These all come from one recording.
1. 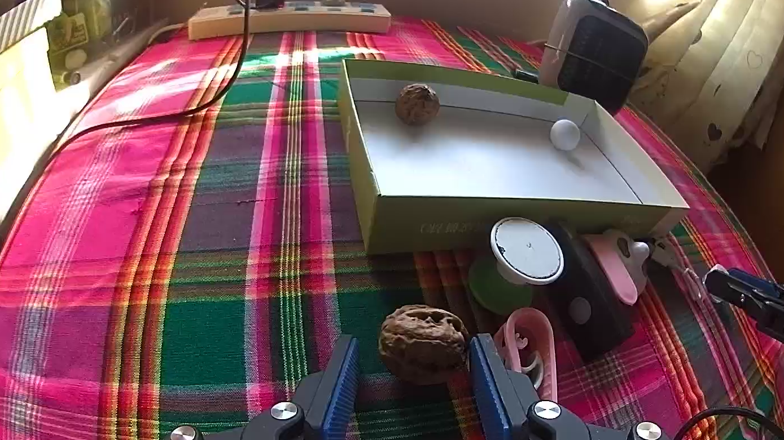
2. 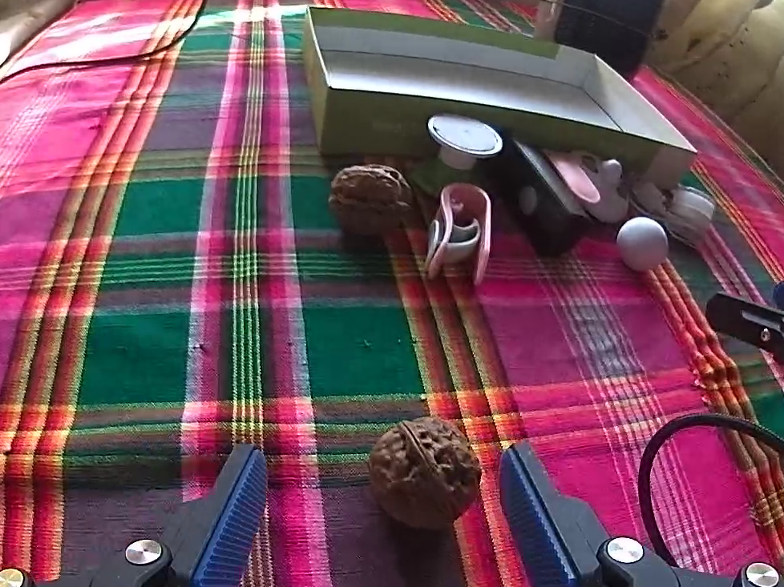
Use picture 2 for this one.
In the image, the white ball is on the right.
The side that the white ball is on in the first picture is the right.
